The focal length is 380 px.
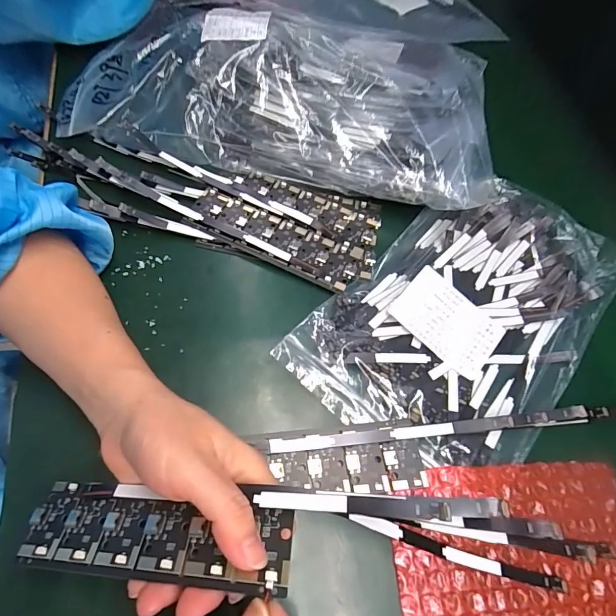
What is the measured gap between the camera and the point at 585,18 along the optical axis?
1.39 meters

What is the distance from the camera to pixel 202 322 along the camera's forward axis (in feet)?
0.84

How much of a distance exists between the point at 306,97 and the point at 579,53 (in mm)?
1567

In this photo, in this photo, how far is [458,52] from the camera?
438 mm

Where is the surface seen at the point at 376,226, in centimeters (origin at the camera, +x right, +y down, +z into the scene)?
(5.1, -6.1, 31.9)

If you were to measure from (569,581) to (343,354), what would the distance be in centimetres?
16.9

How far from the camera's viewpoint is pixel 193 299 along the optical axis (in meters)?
0.27

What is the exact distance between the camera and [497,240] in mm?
317

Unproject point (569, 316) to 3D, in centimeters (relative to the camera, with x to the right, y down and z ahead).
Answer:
(18.0, 0.8, 29.4)

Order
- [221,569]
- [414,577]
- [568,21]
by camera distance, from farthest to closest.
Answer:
[568,21] → [414,577] → [221,569]

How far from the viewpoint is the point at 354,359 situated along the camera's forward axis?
0.25 m

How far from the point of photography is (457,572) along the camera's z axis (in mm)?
200

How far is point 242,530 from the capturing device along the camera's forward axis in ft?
0.44

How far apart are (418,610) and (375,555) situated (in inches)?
1.26

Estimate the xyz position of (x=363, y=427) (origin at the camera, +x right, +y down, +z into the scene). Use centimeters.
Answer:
(3.2, 7.3, 23.2)

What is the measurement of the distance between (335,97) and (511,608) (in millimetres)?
354

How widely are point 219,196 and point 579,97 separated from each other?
70.42 inches

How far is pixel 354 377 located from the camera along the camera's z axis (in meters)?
0.24

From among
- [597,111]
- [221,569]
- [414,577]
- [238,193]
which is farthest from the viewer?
[597,111]

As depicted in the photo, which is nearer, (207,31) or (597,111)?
(207,31)

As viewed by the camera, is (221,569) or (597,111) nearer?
(221,569)

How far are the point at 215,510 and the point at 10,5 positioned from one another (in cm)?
43.1

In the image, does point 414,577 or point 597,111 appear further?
point 597,111
